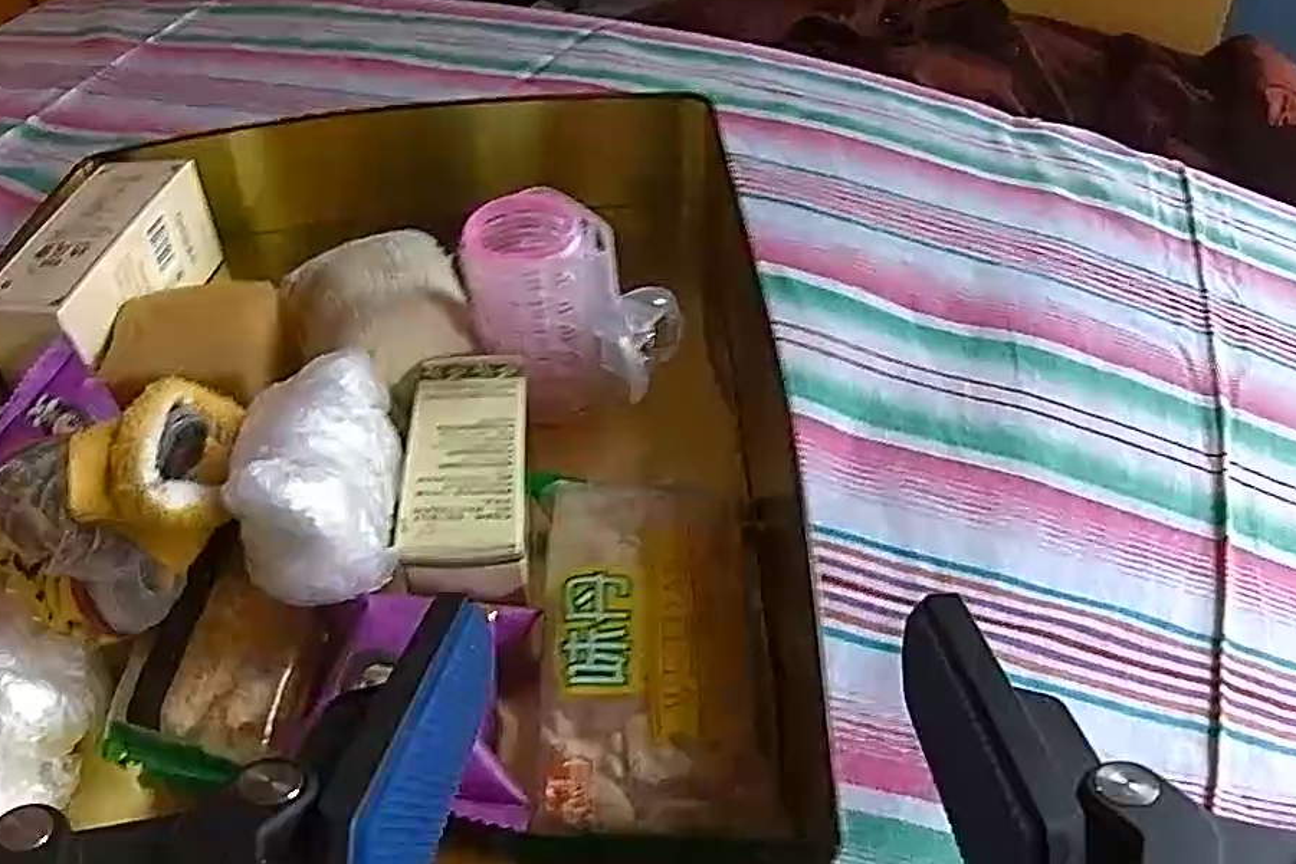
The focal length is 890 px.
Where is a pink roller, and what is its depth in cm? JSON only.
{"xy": [544, 276], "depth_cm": 23.6}
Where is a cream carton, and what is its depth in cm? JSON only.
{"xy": [105, 262], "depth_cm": 25.9}
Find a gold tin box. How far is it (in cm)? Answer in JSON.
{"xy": [788, 463], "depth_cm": 20.2}
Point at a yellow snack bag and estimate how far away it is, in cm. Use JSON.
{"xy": [637, 636], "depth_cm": 19.2}
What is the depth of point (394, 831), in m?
0.076
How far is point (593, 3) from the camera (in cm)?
104.1
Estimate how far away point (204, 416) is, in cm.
21.0
